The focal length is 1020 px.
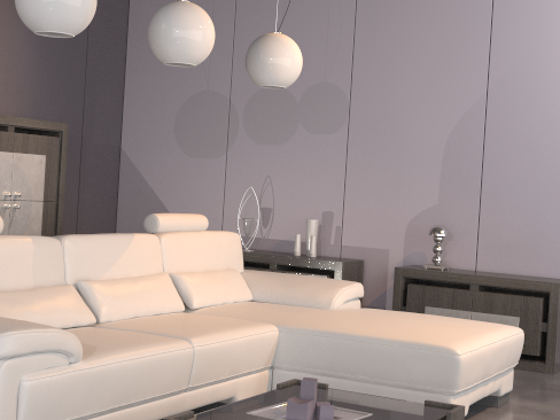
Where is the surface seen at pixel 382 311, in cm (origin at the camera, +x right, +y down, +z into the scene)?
(54, 54, 536)

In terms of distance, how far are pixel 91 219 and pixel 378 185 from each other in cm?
232

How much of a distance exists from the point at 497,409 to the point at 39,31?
9.38ft

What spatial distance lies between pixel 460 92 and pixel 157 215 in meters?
2.59

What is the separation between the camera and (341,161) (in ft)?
23.8

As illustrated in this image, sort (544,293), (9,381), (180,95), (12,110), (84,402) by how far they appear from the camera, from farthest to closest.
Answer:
(180,95) → (12,110) → (544,293) → (84,402) → (9,381)

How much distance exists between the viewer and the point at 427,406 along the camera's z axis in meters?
3.69

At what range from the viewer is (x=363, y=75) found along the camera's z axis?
7.19m

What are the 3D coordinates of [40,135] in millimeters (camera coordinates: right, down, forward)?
(-1588, -492, 6764)

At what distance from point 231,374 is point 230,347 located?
0.48ft

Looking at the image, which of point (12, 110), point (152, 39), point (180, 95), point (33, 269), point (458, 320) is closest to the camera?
point (33, 269)

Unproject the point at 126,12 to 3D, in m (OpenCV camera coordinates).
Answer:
(-1.23, -1.59, 8.15)

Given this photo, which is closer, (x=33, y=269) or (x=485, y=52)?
(x=33, y=269)

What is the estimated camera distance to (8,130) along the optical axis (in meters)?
6.54

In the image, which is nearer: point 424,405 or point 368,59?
point 424,405

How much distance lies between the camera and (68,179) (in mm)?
7665

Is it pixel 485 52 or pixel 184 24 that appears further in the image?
pixel 485 52

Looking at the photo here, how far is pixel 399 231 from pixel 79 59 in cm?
275

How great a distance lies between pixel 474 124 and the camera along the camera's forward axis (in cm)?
680

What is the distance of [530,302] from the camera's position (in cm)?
619

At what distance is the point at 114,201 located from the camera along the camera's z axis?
8173mm

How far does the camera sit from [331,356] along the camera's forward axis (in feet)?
15.2

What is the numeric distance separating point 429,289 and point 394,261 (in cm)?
61
